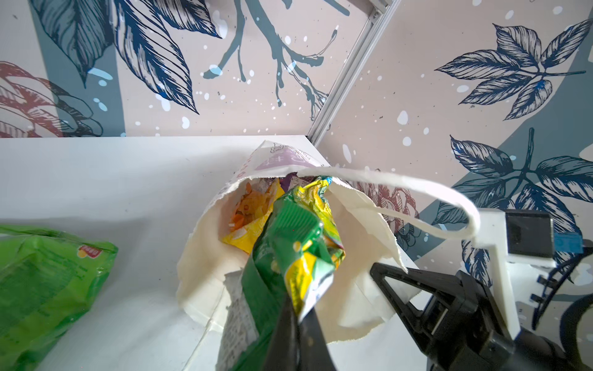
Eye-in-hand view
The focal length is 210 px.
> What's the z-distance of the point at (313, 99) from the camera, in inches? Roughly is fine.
about 27 in
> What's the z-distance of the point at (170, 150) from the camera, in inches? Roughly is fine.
about 17 in
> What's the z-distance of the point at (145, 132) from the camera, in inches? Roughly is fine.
about 18 in
